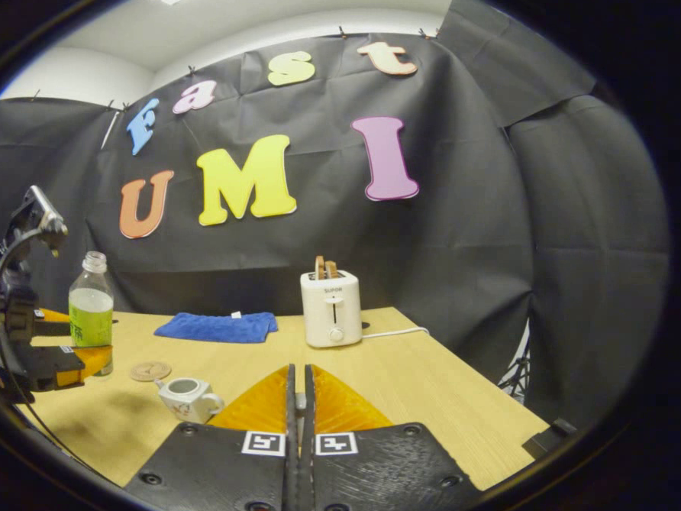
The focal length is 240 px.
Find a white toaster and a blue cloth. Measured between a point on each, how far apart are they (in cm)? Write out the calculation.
White toaster: at (330, 294), depth ~ 48.3 cm
Blue cloth: at (191, 327), depth ~ 63.1 cm
Gap across the image ~ 41.0 cm
Depth gap = 63.1 - 48.3 = 14.8 cm
Straight-line distance = sqrt(gap across the image**2 + depth gap**2) = sqrt(41.0**2 + 14.8**2) = 43.6 cm
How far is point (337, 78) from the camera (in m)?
0.68
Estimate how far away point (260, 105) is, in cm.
74.6
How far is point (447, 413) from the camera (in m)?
0.21
